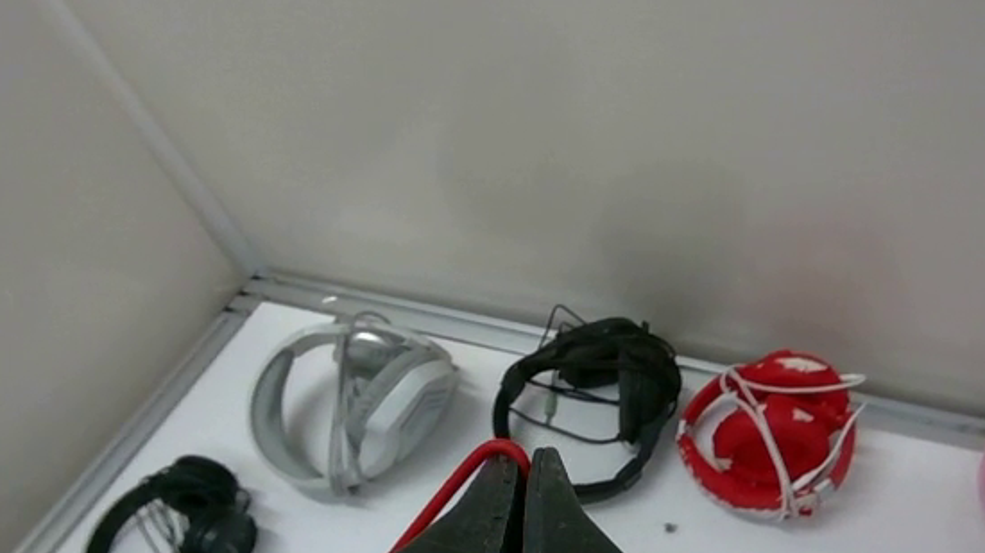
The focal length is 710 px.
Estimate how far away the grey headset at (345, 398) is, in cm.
67.3
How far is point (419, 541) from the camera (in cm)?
9.3
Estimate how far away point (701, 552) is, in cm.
58.2
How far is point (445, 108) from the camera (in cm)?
58.9
